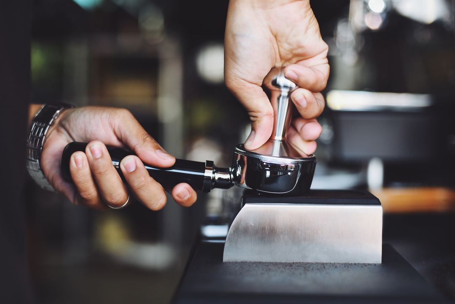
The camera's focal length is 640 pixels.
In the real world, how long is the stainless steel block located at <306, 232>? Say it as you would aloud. Eleven centimetres.
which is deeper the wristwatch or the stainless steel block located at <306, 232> The wristwatch.
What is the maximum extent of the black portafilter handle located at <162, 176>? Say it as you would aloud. Fourteen centimetres.
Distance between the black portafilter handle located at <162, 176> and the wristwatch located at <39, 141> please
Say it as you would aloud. Fourteen centimetres.
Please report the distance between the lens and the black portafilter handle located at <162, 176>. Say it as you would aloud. Fifty-two centimetres.
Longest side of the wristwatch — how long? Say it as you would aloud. Seven centimetres.
